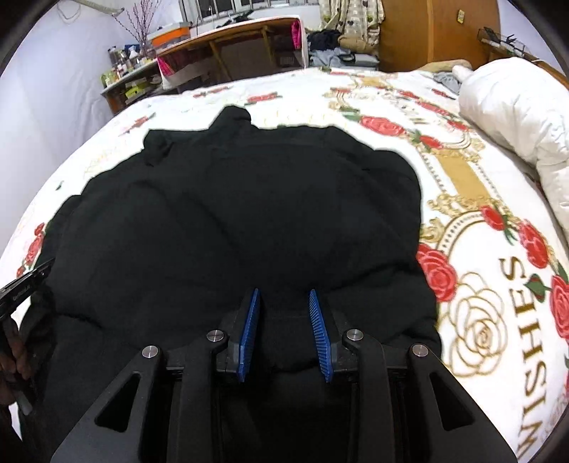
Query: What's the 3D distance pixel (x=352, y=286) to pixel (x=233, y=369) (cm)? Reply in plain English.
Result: The distance separating pixel (x=352, y=286) and pixel (x=233, y=369) is roughly 7.8 centimetres.
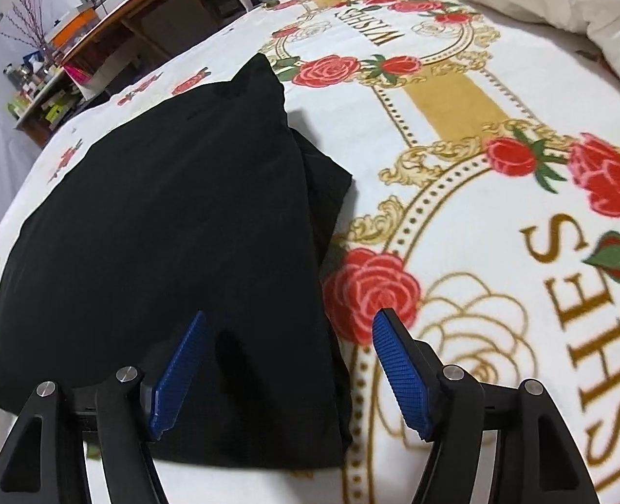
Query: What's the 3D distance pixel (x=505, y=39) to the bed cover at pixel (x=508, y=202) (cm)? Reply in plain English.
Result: The distance separating pixel (x=505, y=39) and the bed cover at pixel (x=508, y=202) is roughly 30.2 centimetres.
